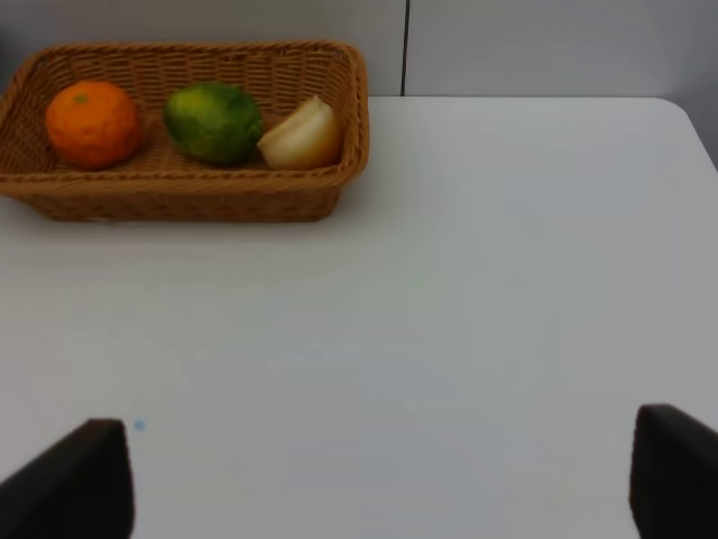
Prompt: From the camera, how far is the orange-tan basket? (in mm)
Response: 482

Prompt: How wide must the gripper open to fit around the orange? (in mm)
Response: 71

Prompt: open gripper how much for the green fruit? (in mm)
Response: 75

Prompt: What distance is the orange from the camera at? (in mm)
Response: 534

Prompt: camera to the green fruit distance pls
(in mm)
Response: 534

